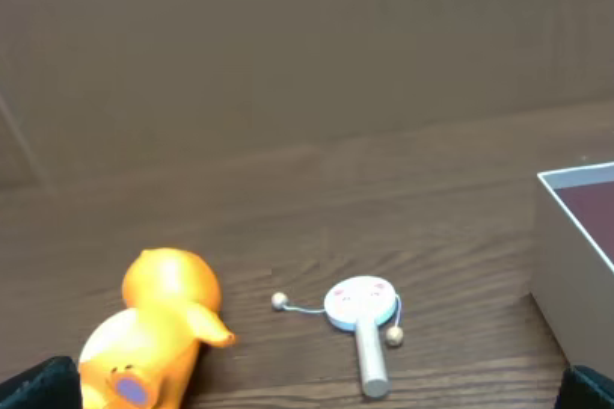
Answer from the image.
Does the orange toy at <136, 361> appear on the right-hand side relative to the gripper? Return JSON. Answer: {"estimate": false}
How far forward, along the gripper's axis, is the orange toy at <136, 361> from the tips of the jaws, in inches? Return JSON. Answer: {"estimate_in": 4.5}
